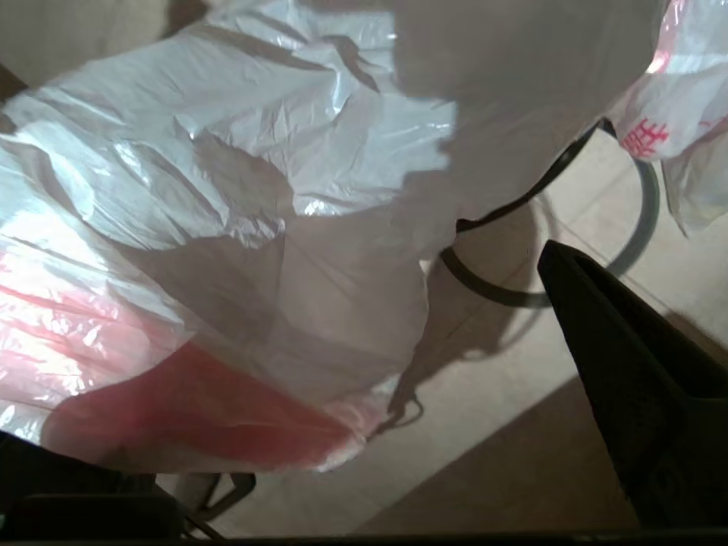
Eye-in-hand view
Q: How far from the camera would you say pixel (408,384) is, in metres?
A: roughly 0.764 m
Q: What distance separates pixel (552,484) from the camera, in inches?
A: roughly 31.7 in
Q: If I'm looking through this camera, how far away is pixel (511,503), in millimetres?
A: roughly 839 mm
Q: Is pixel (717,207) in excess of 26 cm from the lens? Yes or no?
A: yes
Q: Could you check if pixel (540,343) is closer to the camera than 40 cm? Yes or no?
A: no
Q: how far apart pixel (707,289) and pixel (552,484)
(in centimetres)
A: roughly 39.9 cm
